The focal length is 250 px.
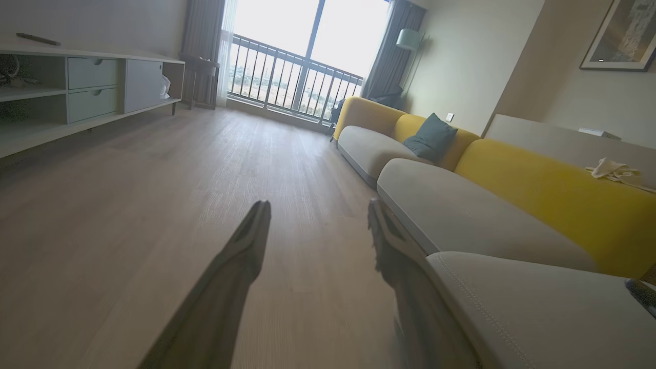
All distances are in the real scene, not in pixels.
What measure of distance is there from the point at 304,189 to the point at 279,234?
1.800 feet

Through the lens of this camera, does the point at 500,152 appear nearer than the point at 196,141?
Yes

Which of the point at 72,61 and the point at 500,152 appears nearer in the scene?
the point at 72,61

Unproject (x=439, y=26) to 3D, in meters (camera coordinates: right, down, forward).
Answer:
(1.337, -1.785, 2.922)

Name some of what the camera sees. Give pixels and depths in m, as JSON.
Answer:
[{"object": "teal cushion", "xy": [430, 138], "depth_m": 2.025}, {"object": "balcony railing", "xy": [292, 77], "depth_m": 3.440}, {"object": "seat", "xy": [538, 303], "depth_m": 0.510}, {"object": "yellow-backed sofa", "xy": [538, 175], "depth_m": 1.300}]

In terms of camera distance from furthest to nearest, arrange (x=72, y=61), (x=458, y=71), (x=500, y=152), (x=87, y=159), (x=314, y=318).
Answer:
(x=458, y=71) > (x=500, y=152) > (x=87, y=159) > (x=72, y=61) > (x=314, y=318)

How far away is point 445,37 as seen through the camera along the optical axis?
2.788m

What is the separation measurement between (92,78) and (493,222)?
6.120ft

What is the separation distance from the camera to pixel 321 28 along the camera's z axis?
3259 millimetres

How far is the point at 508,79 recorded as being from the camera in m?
1.959

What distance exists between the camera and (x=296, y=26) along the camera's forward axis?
126.33 inches

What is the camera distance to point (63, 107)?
99.1 centimetres

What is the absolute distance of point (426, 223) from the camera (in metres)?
1.284

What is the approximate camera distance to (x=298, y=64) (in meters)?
3.387

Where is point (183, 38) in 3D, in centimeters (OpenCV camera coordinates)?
(-162.3, -157.5, 279.0)

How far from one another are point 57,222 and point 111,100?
793 mm

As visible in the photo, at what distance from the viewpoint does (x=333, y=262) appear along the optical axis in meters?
1.023

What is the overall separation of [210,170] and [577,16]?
281.3 cm
